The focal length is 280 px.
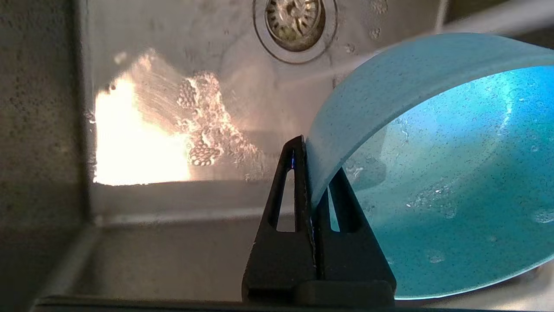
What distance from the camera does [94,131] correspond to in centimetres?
31.1

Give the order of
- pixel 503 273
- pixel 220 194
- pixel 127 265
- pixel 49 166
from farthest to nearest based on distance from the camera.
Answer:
pixel 220 194, pixel 127 265, pixel 49 166, pixel 503 273

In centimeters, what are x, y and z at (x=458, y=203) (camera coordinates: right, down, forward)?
(10.2, 2.4, 15.5)

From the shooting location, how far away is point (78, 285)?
10.05 inches

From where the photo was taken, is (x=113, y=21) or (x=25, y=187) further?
(x=113, y=21)

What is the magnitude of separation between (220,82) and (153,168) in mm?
134

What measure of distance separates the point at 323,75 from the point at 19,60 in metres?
0.324

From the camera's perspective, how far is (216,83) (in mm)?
350

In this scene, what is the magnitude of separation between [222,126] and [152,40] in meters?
0.126

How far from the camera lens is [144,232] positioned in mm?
331

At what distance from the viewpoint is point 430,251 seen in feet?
0.500

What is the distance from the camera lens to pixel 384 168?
164 mm

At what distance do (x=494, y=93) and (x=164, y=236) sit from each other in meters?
0.332

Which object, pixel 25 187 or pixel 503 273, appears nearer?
pixel 503 273

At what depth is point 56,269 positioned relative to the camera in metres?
0.237

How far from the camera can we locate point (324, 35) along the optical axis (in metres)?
0.385

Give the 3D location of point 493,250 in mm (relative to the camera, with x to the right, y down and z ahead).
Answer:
(110, 45, 140)

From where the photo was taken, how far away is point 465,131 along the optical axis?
14.6 cm

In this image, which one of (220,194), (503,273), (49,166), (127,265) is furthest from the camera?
(220,194)

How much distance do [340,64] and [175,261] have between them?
1.100 feet

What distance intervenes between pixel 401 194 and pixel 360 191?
0.025 metres

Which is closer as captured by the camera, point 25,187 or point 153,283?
point 25,187

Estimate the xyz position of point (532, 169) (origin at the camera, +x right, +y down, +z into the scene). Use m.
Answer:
(0.124, 0.004, 0.134)
